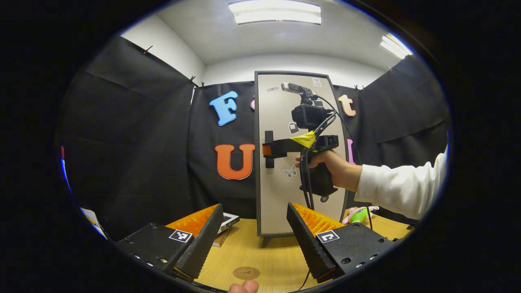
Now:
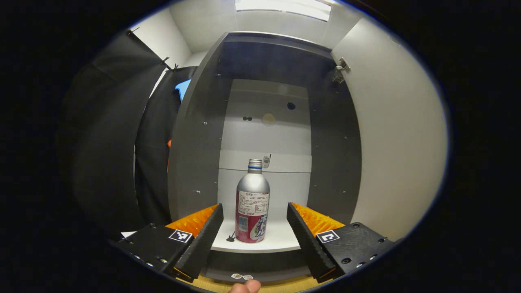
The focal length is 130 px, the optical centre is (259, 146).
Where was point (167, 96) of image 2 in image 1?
[205, 112]
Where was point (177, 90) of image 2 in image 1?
[212, 106]
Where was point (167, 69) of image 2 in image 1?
[196, 87]
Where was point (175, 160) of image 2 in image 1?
[258, 153]
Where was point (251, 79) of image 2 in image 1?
hidden
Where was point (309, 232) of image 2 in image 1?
on the gripper
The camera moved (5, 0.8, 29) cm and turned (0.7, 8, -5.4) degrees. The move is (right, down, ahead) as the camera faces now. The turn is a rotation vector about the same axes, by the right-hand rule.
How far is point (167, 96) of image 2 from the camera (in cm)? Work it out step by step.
In image 1: (205, 112)
Lens distortion: too large to triangulate
Estimated depth ≈ 65.7 cm
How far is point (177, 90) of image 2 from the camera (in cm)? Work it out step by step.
In image 1: (212, 106)
Lens distortion: too large to triangulate
Estimated depth ≈ 68.9 cm
